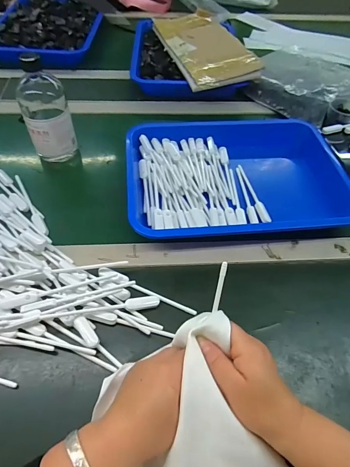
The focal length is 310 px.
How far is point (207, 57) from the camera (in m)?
0.73
